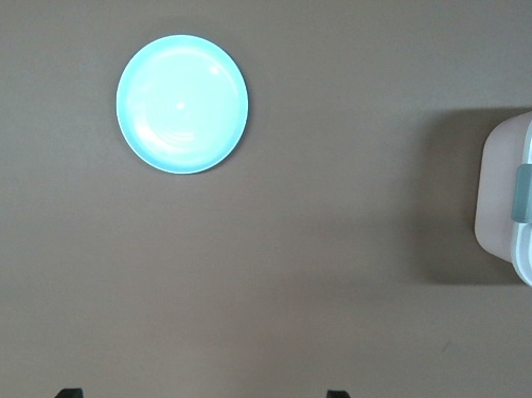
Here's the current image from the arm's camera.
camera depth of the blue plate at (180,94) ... 57.6 centimetres
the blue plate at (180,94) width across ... 18.2 centimetres
